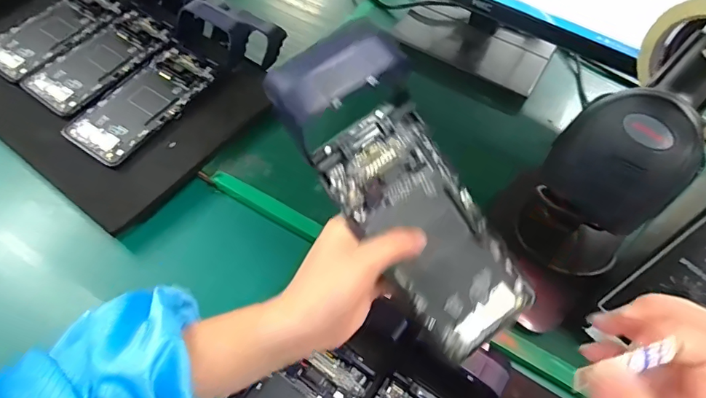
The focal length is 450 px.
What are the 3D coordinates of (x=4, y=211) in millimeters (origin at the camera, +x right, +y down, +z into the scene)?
(-1023, 37, 1324)

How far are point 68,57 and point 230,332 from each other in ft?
1.367

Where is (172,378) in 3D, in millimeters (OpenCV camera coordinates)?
(-111, 110, 276)

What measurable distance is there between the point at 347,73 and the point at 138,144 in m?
0.306

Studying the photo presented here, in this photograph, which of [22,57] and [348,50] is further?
[22,57]

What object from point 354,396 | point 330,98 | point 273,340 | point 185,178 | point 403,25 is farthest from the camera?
point 403,25

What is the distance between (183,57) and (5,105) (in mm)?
193

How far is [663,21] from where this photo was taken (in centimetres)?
33.3

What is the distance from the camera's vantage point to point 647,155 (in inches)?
9.62

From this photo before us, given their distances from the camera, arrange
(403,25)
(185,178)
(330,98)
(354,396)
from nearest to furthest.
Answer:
(330,98), (354,396), (185,178), (403,25)

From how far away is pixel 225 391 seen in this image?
30.2 cm

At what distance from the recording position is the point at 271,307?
0.949 feet

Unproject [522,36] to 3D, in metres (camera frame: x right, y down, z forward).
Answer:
(0.245, -0.235, 0.649)

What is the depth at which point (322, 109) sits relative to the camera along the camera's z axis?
0.254 meters

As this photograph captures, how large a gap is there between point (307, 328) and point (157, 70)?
37.9 centimetres

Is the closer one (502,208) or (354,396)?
(354,396)

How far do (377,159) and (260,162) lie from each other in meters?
0.228

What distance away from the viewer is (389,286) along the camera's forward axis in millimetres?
330

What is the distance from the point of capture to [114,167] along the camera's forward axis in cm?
45.5

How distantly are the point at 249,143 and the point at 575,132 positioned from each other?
333 millimetres

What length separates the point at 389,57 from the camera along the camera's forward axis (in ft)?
0.858

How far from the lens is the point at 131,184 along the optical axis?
451mm

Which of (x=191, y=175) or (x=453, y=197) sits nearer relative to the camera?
(x=453, y=197)
